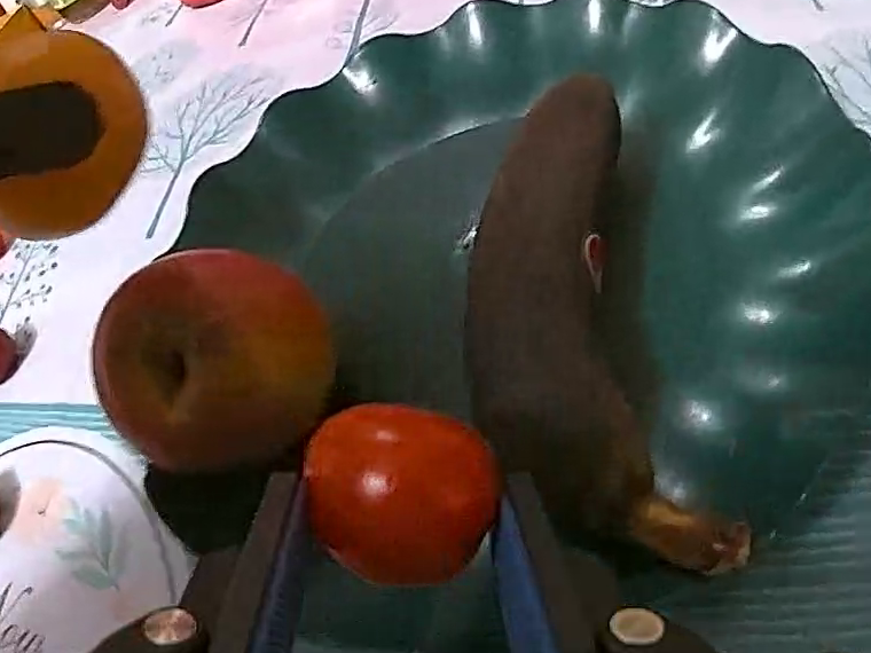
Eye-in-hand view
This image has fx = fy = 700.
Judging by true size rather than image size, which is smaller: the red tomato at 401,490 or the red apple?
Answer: The red tomato
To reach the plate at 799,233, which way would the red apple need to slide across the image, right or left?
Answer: Right
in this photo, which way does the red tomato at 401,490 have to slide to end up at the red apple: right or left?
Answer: Left
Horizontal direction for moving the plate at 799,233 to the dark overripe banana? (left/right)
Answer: Left
